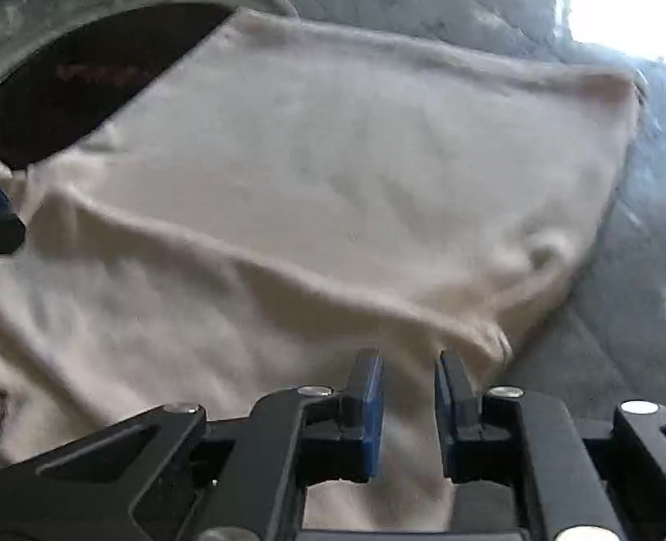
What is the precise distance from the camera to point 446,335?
0.203 m

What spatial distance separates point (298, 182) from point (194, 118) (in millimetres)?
95

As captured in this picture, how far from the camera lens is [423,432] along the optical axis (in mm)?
191

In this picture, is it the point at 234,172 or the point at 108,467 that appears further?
the point at 234,172

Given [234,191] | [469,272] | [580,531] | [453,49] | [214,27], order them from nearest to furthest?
1. [580,531]
2. [469,272]
3. [234,191]
4. [453,49]
5. [214,27]

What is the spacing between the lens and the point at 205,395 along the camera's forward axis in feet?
0.707

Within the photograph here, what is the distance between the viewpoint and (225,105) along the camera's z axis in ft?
1.143

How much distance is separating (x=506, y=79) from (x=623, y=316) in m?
0.173

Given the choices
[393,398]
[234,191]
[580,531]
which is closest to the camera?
[580,531]

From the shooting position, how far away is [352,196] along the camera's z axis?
279 mm

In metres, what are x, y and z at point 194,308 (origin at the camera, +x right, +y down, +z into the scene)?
(-0.056, 0.016, 0.245)

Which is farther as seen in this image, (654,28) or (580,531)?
(654,28)

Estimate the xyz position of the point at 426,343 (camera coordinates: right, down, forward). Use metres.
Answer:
(0.031, 0.025, 0.203)

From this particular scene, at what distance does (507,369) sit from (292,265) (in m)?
0.096

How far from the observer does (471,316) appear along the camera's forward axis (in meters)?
0.220

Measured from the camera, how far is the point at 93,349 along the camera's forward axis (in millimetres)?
236

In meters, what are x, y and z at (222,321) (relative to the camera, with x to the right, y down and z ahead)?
(-0.044, 0.020, 0.238)

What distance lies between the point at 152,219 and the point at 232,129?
0.246 feet

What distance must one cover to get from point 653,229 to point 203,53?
12.10 inches

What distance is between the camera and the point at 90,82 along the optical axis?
416 millimetres

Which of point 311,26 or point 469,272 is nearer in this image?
point 469,272

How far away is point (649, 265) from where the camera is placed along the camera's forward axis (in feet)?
0.779

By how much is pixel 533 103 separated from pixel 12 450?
0.304 m
